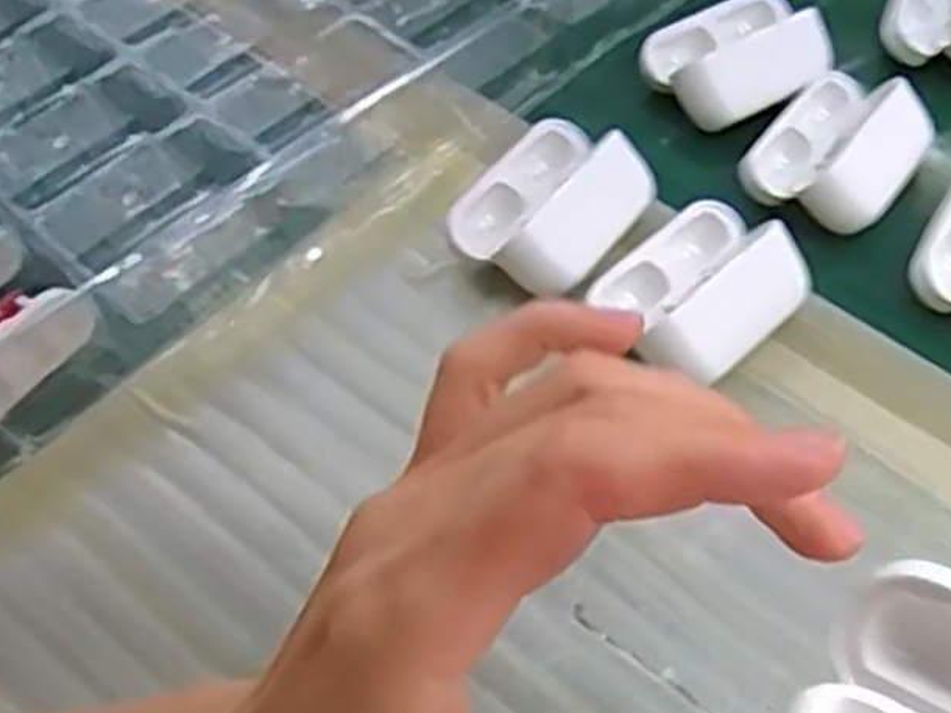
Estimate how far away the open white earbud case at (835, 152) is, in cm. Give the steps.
Edge pixels: (906, 79), (799, 203)
True span ≈ 6.0 cm
Apparent span = √((906 - 799)² + (203 - 79)²) = 164 px
Focal length ≈ 1110 px
Distance from the camera = focal length × true span / apparent span = 1110 × 6.0 / 164 = 40.6 cm
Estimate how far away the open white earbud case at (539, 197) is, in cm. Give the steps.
Edge pixels: (622, 133), (495, 266)
True span ≈ 6.3 cm
Apparent span = √((622 - 495)² + (266 - 133)²) = 184 px
Distance from the camera = focal length × true span / apparent span = 1110 × 6.3 / 184 = 38.0 cm
